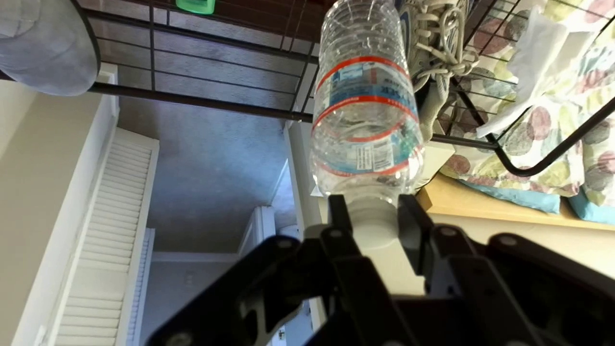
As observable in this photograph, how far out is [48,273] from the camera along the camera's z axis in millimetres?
1038

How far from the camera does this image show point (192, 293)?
9.995 feet

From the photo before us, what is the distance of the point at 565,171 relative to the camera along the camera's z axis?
1.449 meters

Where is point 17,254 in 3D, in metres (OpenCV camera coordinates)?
(-0.801, 0.217, 0.965)

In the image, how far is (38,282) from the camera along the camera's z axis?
38.08 inches

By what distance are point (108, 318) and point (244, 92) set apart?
1.180 m

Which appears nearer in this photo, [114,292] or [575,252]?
[114,292]

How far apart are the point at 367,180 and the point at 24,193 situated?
1.287 meters

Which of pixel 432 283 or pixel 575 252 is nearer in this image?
pixel 432 283

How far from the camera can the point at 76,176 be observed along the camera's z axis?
1.230 meters

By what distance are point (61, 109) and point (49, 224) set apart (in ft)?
1.781

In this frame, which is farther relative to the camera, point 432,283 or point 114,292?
point 114,292

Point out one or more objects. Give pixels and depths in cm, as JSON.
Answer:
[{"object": "bottle", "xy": [368, 113], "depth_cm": 19.2}]

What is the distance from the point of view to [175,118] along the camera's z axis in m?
1.939

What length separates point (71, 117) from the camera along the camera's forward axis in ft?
4.468

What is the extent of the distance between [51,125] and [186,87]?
62.3cm

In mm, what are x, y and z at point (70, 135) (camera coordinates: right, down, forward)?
(-883, -147, 1299)

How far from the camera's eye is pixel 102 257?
4.750ft
